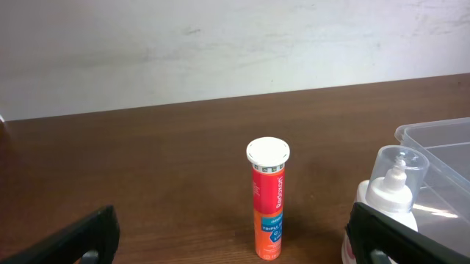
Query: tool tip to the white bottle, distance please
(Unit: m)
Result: About 0.151 m straight-line.
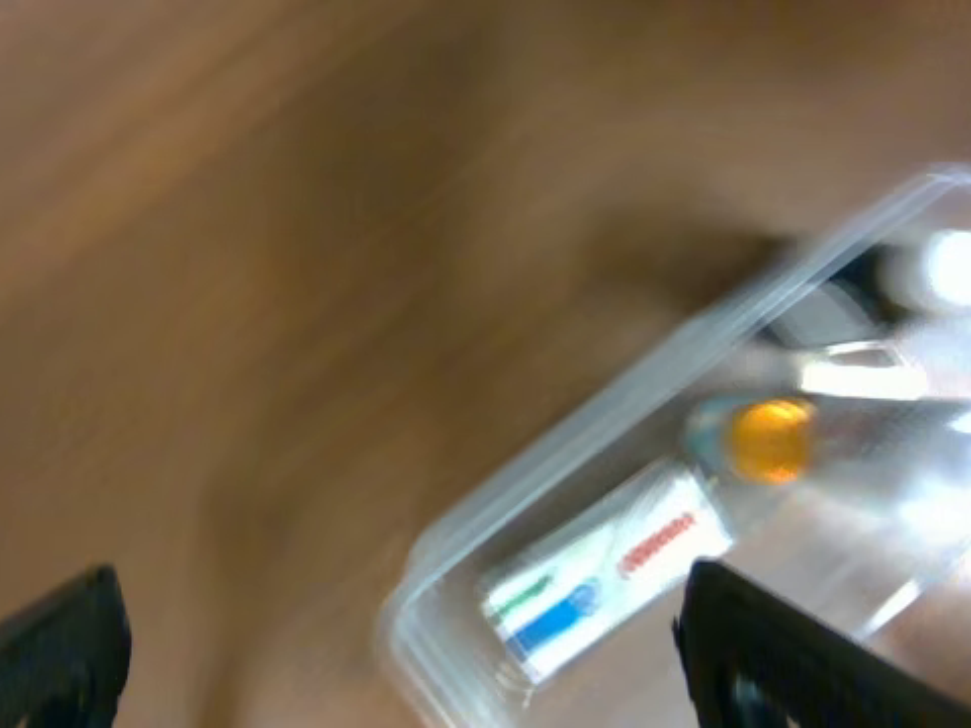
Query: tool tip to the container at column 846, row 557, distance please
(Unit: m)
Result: About 0.376 m straight-line.
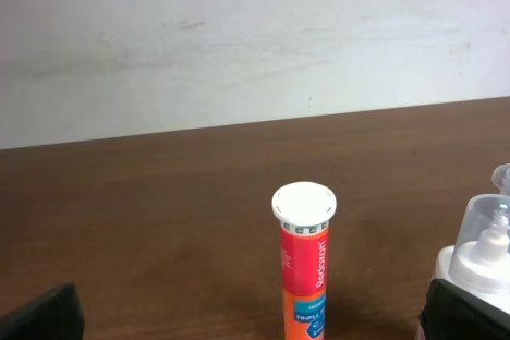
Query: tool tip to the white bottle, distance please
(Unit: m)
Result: About 0.152 m straight-line.
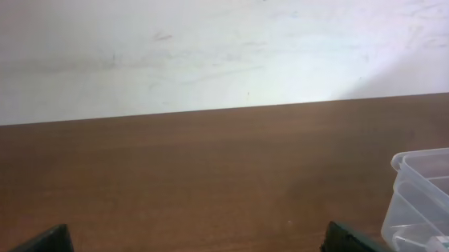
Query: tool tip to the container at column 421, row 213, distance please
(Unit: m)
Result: About 0.250 m straight-line.
